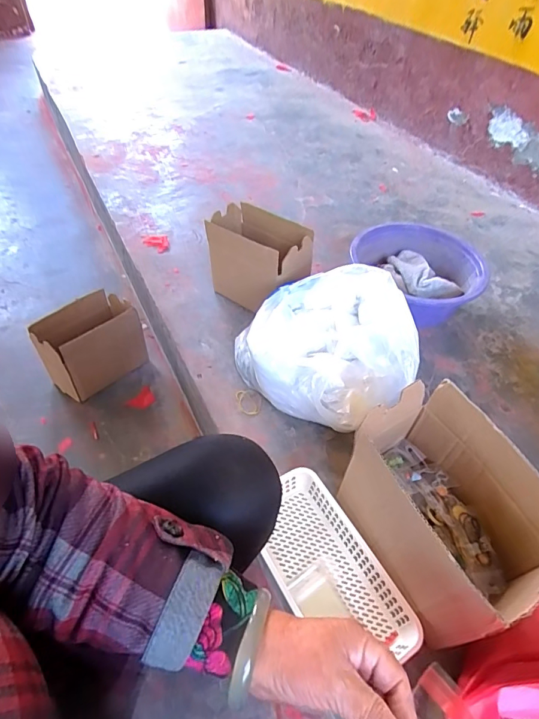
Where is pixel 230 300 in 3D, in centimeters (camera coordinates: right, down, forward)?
(-9.0, -13.5, 95.3)

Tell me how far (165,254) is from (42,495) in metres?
0.863

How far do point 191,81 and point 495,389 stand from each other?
1870 mm

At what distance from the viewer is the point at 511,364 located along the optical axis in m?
0.860

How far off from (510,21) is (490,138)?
28.9 cm

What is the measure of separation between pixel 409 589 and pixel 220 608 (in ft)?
1.073

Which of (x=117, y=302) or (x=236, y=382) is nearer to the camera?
(x=236, y=382)

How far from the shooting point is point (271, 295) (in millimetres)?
761

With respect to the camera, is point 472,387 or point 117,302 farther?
point 117,302

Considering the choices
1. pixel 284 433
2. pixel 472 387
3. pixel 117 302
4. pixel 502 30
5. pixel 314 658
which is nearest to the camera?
pixel 314 658

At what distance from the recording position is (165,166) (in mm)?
1394

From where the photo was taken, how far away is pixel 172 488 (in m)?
0.393

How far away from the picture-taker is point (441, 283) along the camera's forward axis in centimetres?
90.8

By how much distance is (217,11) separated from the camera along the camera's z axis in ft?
7.301

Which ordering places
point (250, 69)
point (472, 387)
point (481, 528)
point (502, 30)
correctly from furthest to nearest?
1. point (250, 69)
2. point (502, 30)
3. point (472, 387)
4. point (481, 528)

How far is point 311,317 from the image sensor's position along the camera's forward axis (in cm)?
76.3

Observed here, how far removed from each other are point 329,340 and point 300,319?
0.071m

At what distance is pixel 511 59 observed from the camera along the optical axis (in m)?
1.165

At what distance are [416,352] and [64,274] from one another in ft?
3.719

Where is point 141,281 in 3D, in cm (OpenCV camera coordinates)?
(-32.0, -19.3, 103.5)

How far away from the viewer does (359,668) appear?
0.292m

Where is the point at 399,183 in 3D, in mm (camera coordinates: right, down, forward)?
(428, -579, 1366)

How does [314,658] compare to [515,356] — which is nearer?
[314,658]
